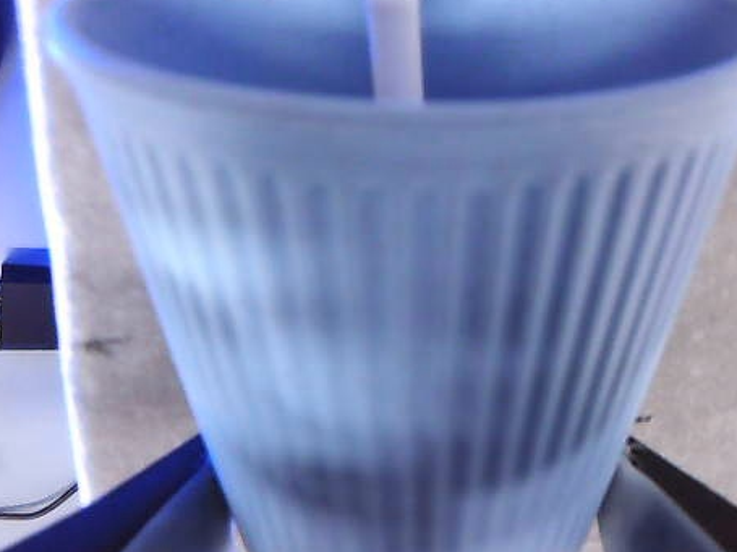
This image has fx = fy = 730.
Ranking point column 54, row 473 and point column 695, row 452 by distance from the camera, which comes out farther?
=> point column 54, row 473
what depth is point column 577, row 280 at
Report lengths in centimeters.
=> about 6.6 centimeters
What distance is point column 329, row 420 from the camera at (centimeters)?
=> about 7.7 centimeters
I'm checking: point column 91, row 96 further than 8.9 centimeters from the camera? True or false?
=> false
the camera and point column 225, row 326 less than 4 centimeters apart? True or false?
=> false
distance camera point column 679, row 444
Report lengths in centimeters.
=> about 27.7 centimeters
